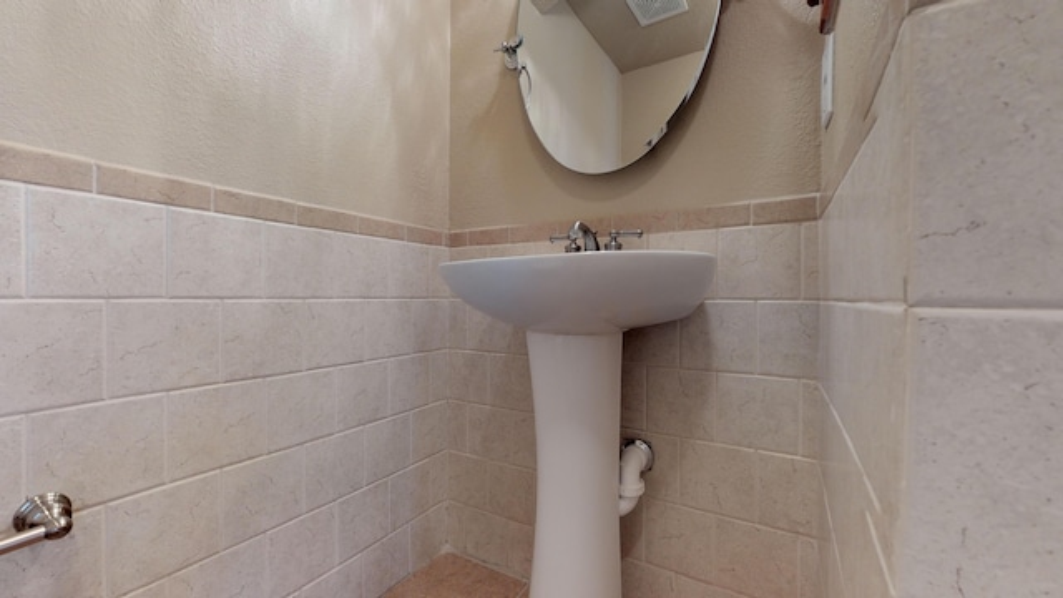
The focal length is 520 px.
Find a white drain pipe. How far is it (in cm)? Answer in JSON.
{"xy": [633, 472], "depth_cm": 115.6}
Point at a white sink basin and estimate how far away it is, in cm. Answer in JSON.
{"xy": [583, 288], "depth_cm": 88.3}
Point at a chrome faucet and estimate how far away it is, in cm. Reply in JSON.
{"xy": [592, 238], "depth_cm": 119.9}
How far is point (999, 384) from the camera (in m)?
0.400
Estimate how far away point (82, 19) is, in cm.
83.7
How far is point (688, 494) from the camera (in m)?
1.172
